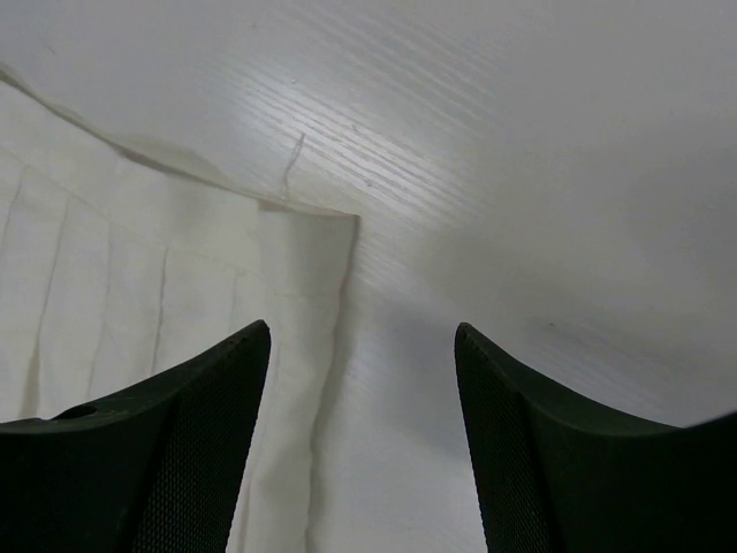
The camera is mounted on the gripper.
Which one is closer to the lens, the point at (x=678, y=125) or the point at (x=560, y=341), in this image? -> The point at (x=678, y=125).
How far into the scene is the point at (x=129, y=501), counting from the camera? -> 0.07 m.
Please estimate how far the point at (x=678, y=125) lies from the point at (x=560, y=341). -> 0.09 m.
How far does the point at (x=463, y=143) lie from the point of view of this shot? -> 0.18 m.
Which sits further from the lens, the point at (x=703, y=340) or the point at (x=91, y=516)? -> The point at (x=703, y=340).
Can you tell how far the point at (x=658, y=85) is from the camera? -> 0.16 m.
